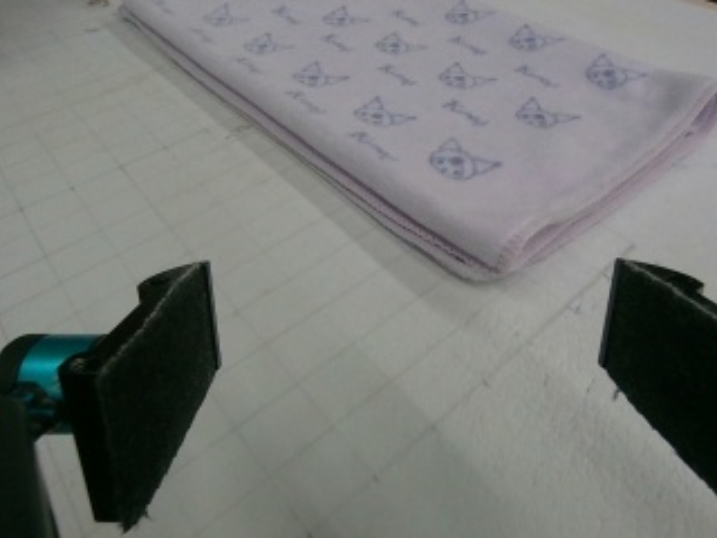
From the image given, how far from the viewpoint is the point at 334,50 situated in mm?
289

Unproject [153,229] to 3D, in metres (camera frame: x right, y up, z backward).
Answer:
(-0.089, 0.017, -0.211)

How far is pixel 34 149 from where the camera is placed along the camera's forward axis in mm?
254

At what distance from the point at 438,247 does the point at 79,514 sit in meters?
0.146

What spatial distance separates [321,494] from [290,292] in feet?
0.243

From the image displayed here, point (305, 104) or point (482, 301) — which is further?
point (305, 104)

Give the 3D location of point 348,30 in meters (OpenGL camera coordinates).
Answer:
(-0.006, 0.151, -0.306)

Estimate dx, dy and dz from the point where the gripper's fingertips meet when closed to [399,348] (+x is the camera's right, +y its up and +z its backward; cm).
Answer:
(0.6, -2.1, -5.6)

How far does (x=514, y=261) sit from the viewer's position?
17.7cm

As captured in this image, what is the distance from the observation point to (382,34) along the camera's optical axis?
301 millimetres

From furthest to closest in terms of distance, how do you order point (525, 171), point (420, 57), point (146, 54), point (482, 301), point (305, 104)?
point (146, 54)
point (420, 57)
point (305, 104)
point (525, 171)
point (482, 301)

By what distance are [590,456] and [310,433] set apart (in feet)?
0.274

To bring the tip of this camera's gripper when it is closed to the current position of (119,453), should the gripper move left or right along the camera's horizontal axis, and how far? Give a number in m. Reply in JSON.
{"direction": "left", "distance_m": 0.041}

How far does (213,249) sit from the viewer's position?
0.201 metres

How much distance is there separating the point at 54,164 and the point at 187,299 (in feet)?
0.677

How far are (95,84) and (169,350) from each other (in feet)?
0.931

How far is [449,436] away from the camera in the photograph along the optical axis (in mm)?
148

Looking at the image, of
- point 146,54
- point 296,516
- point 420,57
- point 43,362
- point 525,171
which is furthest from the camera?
point 146,54

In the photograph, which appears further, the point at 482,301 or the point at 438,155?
the point at 438,155

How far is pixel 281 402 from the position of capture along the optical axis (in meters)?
0.157

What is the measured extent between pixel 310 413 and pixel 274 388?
0.050 ft

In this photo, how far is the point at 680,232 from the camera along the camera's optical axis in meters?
0.204

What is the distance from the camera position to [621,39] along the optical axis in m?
0.325

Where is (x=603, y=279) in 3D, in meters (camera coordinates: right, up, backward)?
(0.095, -0.004, -0.188)

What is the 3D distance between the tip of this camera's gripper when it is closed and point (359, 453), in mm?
59

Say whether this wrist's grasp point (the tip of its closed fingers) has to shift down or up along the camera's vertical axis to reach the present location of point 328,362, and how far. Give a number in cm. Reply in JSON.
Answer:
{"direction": "down", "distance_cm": 2.5}

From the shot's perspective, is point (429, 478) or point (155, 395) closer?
point (155, 395)
